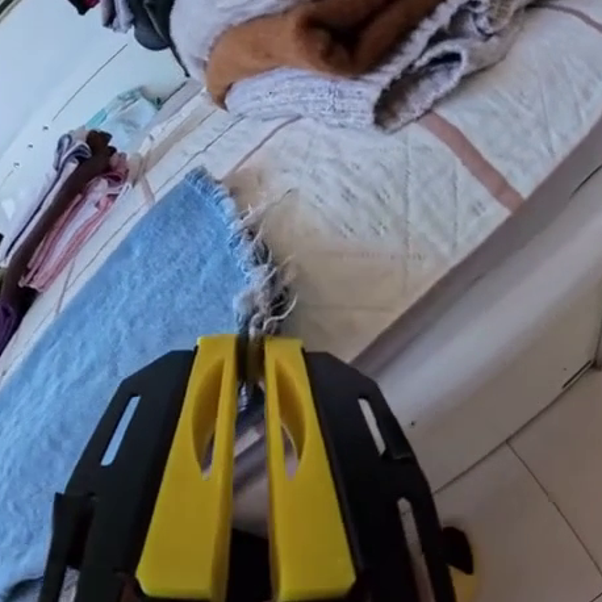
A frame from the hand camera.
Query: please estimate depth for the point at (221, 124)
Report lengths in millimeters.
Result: The point at (221, 124) sits about 526 millimeters away.
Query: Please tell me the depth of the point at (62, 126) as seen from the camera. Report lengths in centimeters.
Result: The depth is 187.3 centimeters.
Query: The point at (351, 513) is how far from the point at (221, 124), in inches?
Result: About 22.4 inches apart.
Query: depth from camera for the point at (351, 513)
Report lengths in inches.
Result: The point at (351, 513) sits about 2.5 inches away.
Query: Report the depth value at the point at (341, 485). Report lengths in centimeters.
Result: The point at (341, 485) sits about 7.0 centimeters away.
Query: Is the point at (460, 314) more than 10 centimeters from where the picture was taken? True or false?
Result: True.
